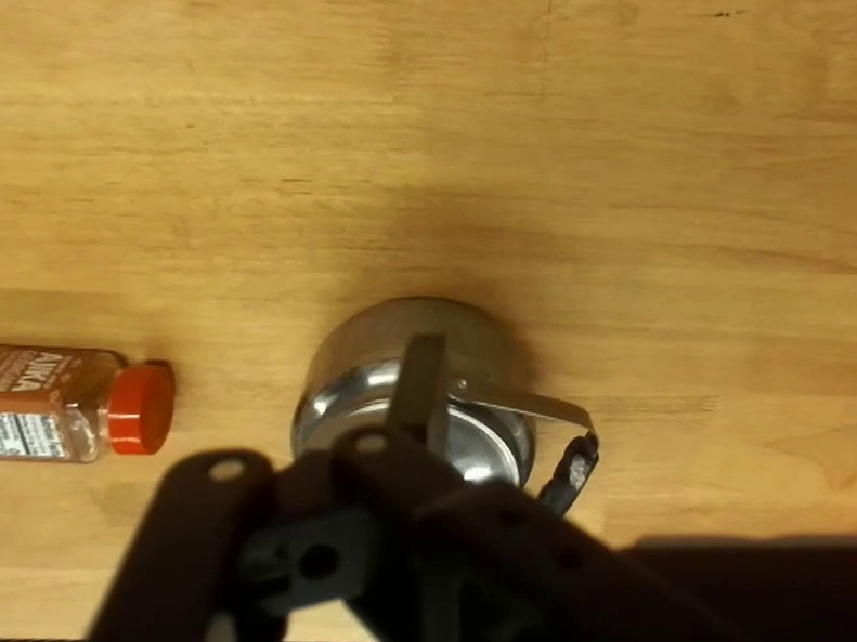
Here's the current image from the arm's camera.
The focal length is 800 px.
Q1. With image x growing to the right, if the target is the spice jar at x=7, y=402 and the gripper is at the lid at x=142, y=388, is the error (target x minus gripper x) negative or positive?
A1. negative

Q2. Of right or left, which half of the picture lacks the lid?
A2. right

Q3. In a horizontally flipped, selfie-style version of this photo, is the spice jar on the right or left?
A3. right

